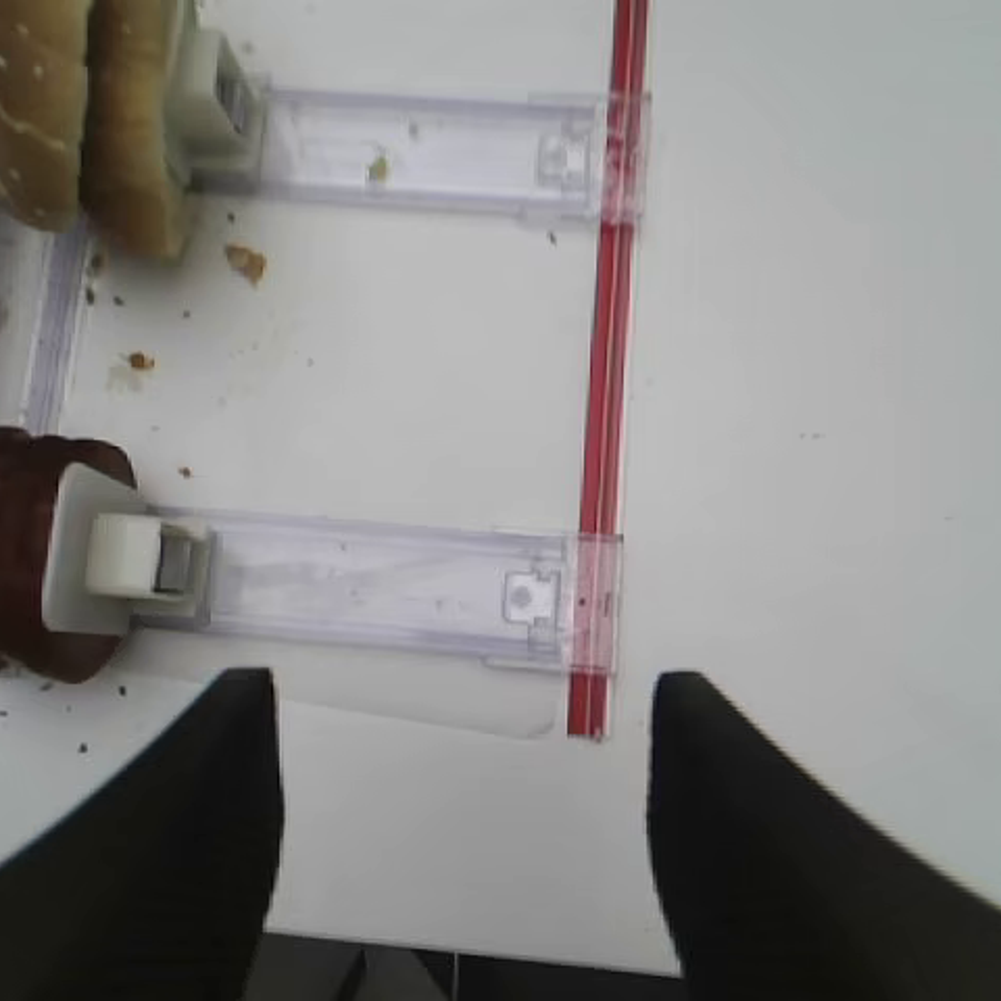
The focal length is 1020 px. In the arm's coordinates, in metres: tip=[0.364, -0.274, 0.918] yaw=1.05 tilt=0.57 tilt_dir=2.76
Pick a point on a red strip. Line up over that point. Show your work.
Red strip: pixel (589, 699)
Where the gripper would land: (511, 699)
Error right in the image ≈ 0.022 m
Error up in the image ≈ 0.000 m
Image right, in the arm's axes = (cos(yaw), sin(yaw)) = (cos(1.05), sin(1.05)) = (0.498, 0.867)
Image up, in the arm's axes = (-sin(yaw), cos(yaw)) = (-0.867, 0.498)
Move = error right * image right + error up * image up = 0.022 * (0.498, 0.867) + 0.000 * (-0.867, 0.498) = (0.011, 0.019) m
Target = tip + move = (0.364, -0.274) + (0.011, 0.019) = (0.375, -0.255) m
Length of the move = sqrt(0.011^2 + 0.019^2) = 0.022 m
Lined up before moving (within 0.02 m)? 0.022 >= 0.02, so no
